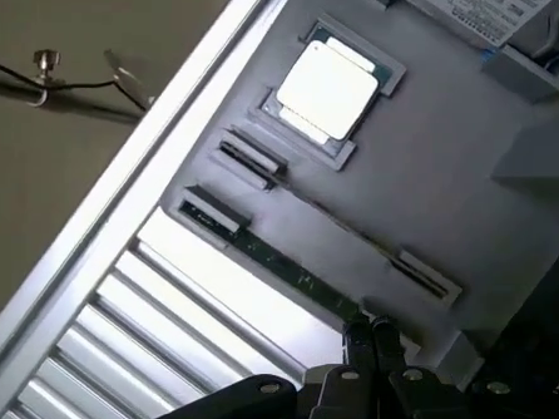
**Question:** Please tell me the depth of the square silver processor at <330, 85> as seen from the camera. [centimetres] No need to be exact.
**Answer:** Estimated at 25 centimetres.

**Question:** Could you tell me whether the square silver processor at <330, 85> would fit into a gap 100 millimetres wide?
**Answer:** yes

